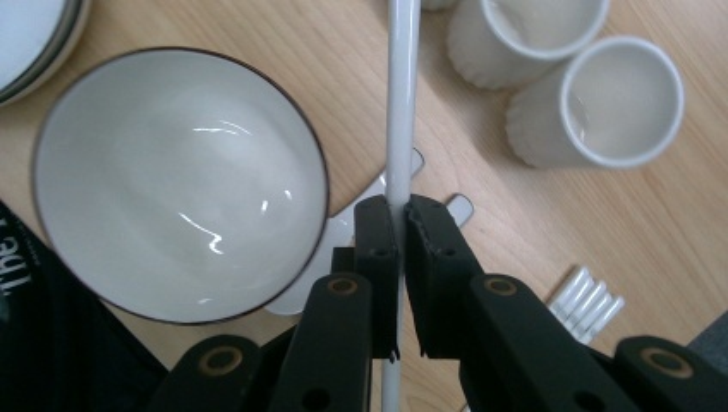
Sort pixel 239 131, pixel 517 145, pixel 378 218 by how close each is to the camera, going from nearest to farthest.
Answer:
pixel 378 218 < pixel 239 131 < pixel 517 145

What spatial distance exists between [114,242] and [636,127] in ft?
0.880

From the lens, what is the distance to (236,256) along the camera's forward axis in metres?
0.197

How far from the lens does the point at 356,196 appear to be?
24.4 centimetres

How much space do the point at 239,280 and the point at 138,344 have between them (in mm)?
187

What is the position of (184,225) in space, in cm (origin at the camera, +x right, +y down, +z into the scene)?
(-9.5, 1.1, 19.8)

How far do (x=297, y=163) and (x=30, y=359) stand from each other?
262 millimetres

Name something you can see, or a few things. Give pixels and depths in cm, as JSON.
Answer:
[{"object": "dark-rimmed white bowl", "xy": [177, 181], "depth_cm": 19.7}, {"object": "wooden table", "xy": [258, 33], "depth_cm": 23.6}, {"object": "white chopstick", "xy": [400, 95], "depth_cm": 9.1}]

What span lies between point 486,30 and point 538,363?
6.70 inches

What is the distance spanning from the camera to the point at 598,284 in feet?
0.821

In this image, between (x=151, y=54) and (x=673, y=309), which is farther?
(x=673, y=309)

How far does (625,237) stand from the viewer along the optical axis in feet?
0.838

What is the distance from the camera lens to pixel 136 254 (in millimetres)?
174

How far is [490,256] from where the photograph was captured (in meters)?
0.251

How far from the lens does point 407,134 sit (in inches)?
3.75

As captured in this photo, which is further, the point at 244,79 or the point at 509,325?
the point at 244,79

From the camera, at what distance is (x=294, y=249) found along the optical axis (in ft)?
0.580

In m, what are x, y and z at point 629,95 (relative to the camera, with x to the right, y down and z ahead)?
(0.146, -0.060, 0.203)
